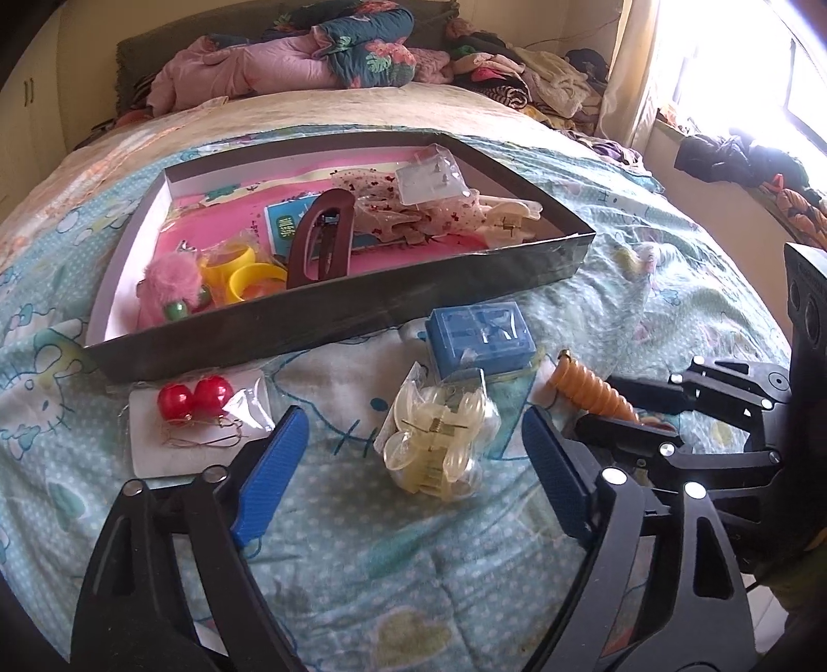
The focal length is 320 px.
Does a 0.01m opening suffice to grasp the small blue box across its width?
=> No
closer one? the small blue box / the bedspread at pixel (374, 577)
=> The bedspread
